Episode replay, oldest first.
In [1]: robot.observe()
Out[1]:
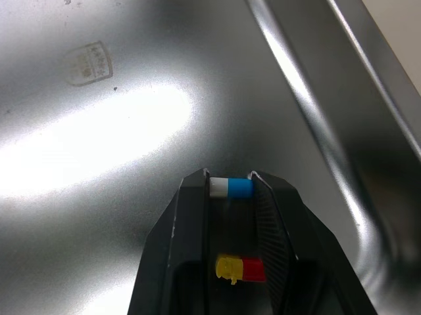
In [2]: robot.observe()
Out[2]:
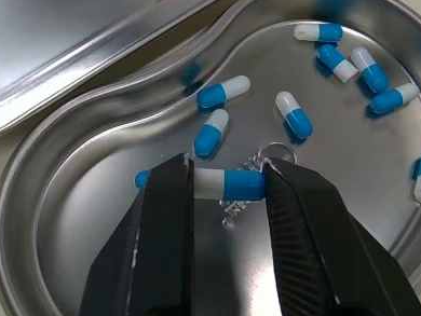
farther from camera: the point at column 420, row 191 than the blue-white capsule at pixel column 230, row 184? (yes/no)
yes
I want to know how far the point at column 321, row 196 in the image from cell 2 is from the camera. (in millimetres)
79 millimetres
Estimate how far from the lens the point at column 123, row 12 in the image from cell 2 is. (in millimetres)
192 millimetres
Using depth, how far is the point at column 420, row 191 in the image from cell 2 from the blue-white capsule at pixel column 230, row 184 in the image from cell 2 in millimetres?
88 millimetres
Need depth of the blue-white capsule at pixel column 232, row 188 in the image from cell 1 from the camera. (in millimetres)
96 millimetres
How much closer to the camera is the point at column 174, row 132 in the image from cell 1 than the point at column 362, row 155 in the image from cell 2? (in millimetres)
56 millimetres
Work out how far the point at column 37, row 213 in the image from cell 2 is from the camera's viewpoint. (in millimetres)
149 millimetres
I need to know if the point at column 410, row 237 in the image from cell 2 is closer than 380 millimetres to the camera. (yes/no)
yes
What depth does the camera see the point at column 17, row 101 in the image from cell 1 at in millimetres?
112 millimetres
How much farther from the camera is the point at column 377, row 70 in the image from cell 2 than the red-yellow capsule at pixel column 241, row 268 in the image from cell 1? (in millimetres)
80 millimetres
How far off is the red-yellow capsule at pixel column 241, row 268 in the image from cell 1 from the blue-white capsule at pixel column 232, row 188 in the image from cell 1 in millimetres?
29 millimetres
